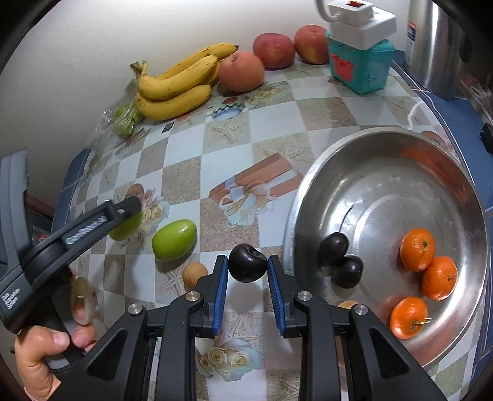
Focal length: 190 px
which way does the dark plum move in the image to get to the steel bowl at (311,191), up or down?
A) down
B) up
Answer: B)
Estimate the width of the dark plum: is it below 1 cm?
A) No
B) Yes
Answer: A)
